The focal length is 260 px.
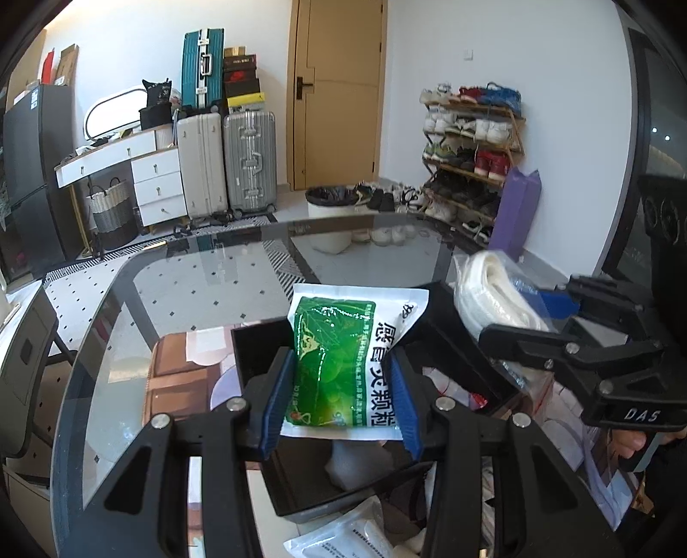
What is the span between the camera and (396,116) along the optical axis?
80.42 inches

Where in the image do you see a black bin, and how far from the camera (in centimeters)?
[301,494], 13.1 centimeters

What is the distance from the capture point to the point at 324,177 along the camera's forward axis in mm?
2353

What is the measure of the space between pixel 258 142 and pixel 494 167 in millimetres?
1447

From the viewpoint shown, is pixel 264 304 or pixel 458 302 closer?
pixel 458 302

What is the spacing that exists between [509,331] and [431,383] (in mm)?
50

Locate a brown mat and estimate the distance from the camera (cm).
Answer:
(180, 374), 20.5 cm

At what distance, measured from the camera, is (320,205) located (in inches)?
44.91

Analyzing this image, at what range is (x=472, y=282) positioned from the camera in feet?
0.415

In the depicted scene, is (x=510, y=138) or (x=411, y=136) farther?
(x=411, y=136)

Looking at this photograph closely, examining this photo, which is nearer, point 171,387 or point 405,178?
point 171,387

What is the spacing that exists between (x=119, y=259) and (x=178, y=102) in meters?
1.097

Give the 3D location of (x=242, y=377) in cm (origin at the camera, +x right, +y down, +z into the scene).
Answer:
(-5.6, 5.1, 13.4)

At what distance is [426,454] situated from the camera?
6.3 centimetres

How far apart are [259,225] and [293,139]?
6.283 ft

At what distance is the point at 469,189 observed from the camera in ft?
4.857

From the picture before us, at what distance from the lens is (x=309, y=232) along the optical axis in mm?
498

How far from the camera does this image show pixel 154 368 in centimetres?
20.4

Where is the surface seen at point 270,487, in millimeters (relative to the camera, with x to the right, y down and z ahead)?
(-30, 85, 84)
